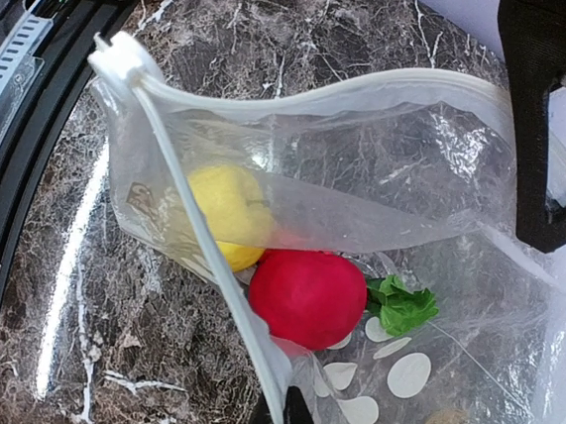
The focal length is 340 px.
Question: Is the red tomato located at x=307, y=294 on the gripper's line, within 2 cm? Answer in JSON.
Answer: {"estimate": false}

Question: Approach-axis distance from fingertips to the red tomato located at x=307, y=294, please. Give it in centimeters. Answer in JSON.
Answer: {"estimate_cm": 11.5}

